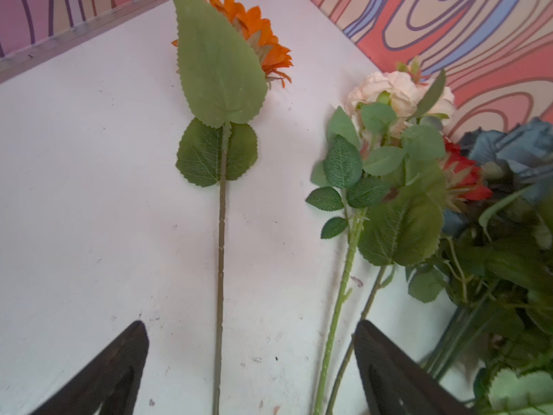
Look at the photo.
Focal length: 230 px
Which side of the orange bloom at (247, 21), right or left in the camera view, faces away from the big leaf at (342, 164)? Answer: left
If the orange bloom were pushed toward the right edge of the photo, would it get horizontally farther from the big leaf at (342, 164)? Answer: no
